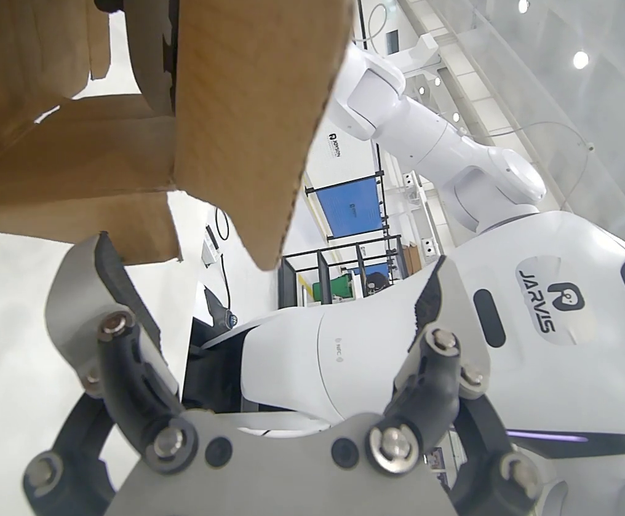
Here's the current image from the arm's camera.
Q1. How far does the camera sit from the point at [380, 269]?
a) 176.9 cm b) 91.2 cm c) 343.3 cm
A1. c

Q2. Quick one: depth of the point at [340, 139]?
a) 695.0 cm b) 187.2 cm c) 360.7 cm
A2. c

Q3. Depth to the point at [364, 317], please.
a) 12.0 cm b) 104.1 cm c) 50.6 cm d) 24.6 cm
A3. c

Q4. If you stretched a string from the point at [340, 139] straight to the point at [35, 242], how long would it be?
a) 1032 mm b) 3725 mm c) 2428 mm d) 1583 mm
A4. b

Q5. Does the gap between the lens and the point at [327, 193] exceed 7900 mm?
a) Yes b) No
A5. b

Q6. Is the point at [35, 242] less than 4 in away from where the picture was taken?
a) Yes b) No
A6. b

